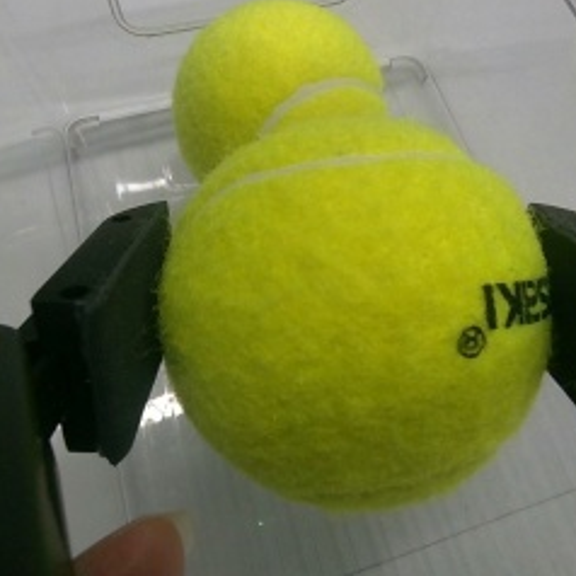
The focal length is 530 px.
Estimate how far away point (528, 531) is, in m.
0.158
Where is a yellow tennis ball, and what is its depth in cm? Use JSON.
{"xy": [349, 323], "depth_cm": 7.4}
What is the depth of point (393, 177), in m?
0.079
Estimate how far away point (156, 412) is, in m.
0.165
